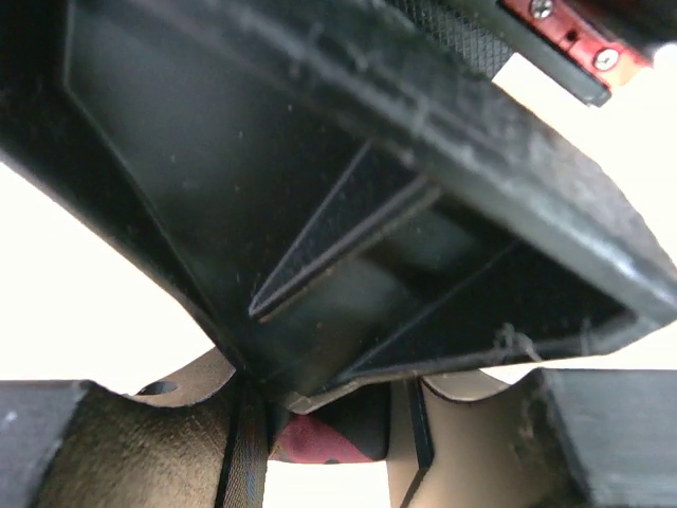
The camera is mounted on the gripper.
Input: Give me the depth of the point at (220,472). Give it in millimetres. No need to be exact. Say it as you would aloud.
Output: sixty-eight millimetres
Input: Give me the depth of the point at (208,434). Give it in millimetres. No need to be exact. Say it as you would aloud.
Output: sixty-two millimetres
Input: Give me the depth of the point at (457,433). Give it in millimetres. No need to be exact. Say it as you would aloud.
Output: fifty-six millimetres
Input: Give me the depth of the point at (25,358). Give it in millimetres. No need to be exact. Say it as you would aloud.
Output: one hundred sixty millimetres
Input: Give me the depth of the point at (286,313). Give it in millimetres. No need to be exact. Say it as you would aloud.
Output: sixty-nine millimetres
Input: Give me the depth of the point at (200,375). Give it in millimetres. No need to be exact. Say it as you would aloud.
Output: eighty-three millimetres
